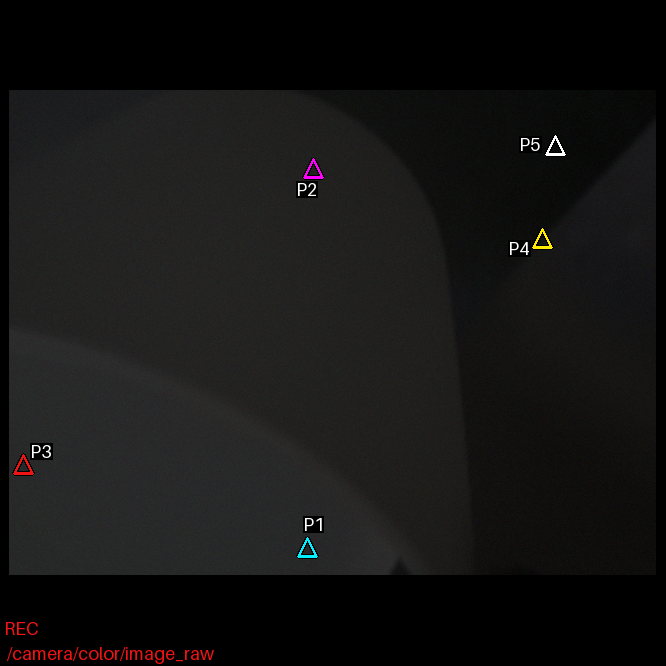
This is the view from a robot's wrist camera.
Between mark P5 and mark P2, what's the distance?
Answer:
About 4.5 cm, straight-line.
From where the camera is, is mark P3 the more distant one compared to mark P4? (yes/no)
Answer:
No.
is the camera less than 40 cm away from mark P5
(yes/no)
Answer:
Yes.
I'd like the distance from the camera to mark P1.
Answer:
Approximately 13.4 cm.
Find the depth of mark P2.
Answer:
Estimated at 12.9 cm.
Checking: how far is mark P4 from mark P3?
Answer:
Looks like 8.5 cm.
